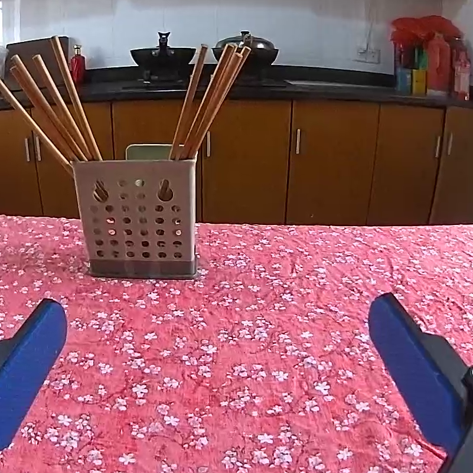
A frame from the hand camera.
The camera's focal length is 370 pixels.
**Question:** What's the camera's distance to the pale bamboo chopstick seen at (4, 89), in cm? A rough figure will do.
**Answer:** Depth: 30 centimetres.

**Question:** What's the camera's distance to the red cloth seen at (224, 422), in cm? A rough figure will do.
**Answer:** Depth: 22 centimetres.

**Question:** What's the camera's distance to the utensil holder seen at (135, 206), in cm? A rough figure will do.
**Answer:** Depth: 36 centimetres.

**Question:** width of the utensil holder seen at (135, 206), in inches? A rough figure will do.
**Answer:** Somewhere near 5 inches.

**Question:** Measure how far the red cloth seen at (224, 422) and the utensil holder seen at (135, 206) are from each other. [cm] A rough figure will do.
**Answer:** Straight line: 22 centimetres.

